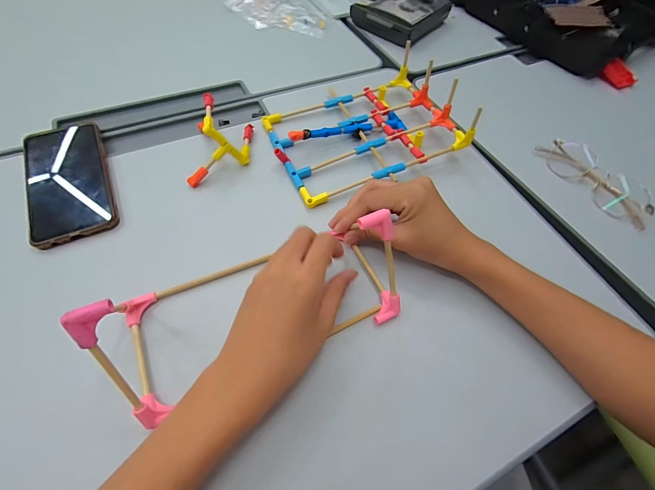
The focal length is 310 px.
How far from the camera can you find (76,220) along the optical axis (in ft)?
1.033

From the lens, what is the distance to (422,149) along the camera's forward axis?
16.17 inches

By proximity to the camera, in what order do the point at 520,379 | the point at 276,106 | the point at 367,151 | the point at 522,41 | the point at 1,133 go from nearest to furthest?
1. the point at 520,379
2. the point at 367,151
3. the point at 276,106
4. the point at 1,133
5. the point at 522,41

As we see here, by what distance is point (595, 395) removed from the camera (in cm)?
25.3

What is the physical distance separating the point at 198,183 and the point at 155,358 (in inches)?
7.46

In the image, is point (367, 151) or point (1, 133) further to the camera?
point (1, 133)

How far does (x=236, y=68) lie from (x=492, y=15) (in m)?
0.506

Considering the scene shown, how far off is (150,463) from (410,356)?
19.8cm

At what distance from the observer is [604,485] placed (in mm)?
739

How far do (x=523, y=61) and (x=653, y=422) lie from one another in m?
0.588

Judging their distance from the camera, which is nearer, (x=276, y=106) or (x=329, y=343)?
(x=329, y=343)

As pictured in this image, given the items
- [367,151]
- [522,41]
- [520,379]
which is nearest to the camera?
[520,379]

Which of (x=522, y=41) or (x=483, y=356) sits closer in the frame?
(x=483, y=356)

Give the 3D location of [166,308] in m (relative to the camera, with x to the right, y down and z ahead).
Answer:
(-0.145, 0.057, 0.286)

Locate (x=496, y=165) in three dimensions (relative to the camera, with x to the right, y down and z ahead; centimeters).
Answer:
(21.7, -10.2, 39.6)

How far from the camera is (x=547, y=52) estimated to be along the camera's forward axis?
55.7 centimetres

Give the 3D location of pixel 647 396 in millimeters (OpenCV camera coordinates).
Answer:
(240, 114, 227)

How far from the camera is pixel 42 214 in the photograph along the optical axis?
1.012ft

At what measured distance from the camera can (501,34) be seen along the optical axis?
1.938ft

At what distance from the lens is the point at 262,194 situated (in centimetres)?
36.5

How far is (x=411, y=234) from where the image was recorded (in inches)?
10.98

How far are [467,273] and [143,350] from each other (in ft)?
0.942

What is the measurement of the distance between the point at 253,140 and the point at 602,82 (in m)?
0.598
